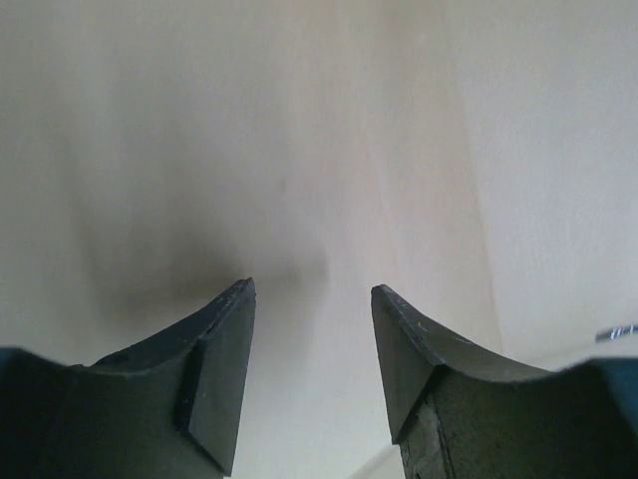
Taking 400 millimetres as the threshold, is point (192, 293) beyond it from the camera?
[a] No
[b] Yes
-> a
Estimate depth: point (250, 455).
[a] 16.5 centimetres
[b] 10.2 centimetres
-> a
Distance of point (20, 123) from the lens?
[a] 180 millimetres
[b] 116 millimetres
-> b
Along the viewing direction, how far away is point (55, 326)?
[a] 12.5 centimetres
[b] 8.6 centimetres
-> a
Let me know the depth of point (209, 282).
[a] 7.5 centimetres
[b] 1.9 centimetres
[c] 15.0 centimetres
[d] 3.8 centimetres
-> c
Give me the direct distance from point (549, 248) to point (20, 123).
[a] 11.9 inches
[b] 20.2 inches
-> a
